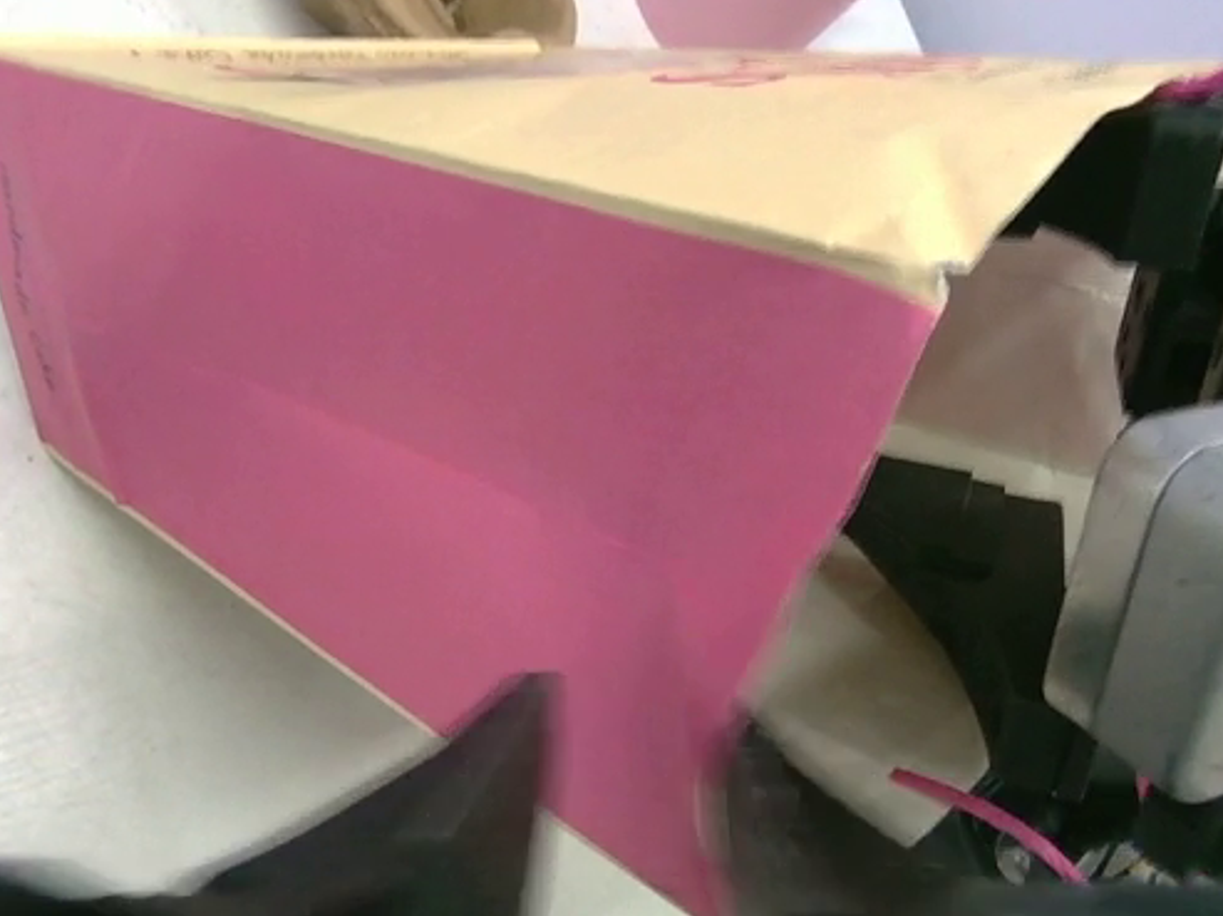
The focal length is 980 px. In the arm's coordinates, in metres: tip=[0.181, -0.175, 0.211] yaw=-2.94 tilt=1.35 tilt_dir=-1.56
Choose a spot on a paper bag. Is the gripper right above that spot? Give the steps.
Paper bag: at (504, 356)
Spot straight below the gripper: (236, 839)
Error right in the image ≈ -0.038 m, ignoring height (the point only appears right of the landing spot because of the viewpoint)
Error up in the image ≈ 0.033 m
Image right, in the arm's axes = (cos(yaw), sin(yaw)) = (cos(-2.94), sin(-2.94)) = (-0.980, -0.200)
Image up, in the arm's axes = (-sin(yaw), cos(yaw)) = (0.200, -0.980)
Move = error right · image right + error up · image up = -0.038 · (-0.980, -0.200) + 0.033 · (0.200, -0.980) = (0.044, -0.025) m
Target = tip + move = (0.181, -0.175) + (0.044, -0.025) = (0.225, -0.200) m
Length of the move = √(0.044² + (-0.025)²) = 0.051 m
Lined up (within 0.02 m)? 0.051 ≥ 0.02, so no
